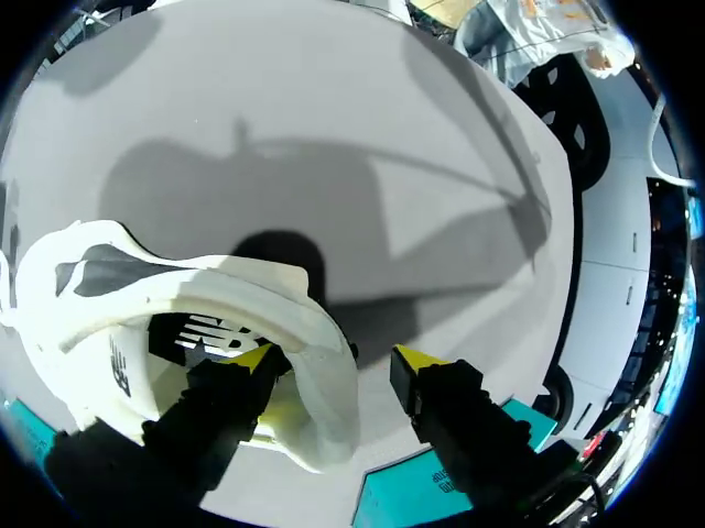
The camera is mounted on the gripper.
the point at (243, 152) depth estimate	14.4cm
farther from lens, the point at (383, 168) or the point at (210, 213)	the point at (383, 168)
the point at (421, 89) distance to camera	18.8cm
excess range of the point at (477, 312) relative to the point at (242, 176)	10.0cm
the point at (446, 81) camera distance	19.9cm
